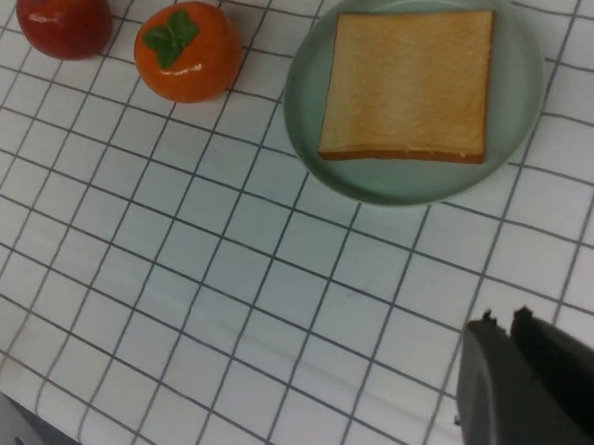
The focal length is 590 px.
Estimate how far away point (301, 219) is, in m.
0.45
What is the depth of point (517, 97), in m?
0.41
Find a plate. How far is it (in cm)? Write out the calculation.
Position in the image: (379, 182)
Edge pixels: (284, 90), (543, 90)
Span in the image = 543 − 284 = 259 px
Physical span ≈ 18.5 cm
Depth = focal length × physical span / span in the image = 590 × 18.5 / 259 = 42.1 cm
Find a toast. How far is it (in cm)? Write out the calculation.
Position in the image: (411, 64)
Edge pixels: (330, 83), (487, 87)
Span in the image = √((487 − 330)² + (87 − 83)²) = 157 px
Physical span ≈ 10.9 cm
Depth = focal length × physical span / span in the image = 590 × 10.9 / 157 = 41.0 cm
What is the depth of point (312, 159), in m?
0.45
